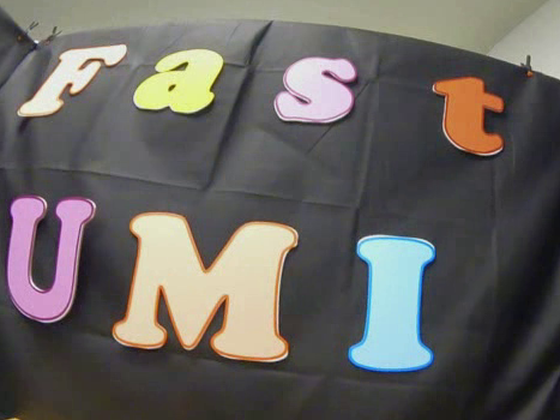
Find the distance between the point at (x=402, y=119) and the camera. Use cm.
Somewhere near 89.7 cm.
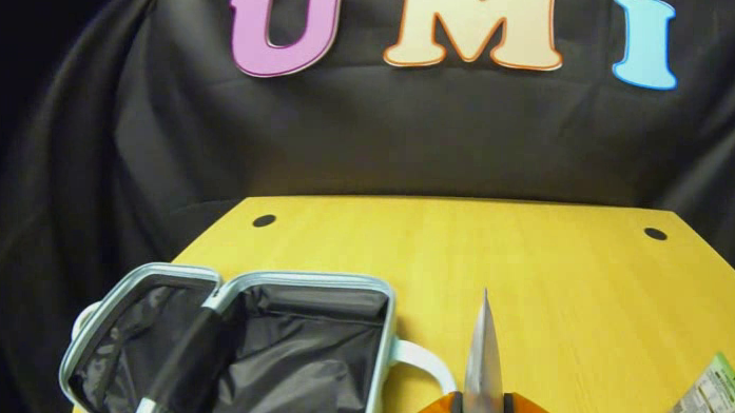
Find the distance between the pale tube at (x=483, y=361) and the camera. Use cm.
Somewhere near 9.7 cm.
